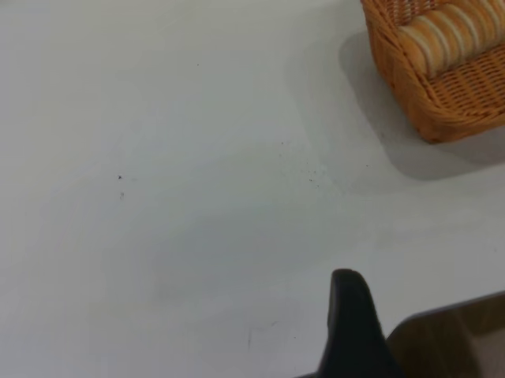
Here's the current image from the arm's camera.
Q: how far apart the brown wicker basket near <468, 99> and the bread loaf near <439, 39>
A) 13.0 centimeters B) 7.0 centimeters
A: B)
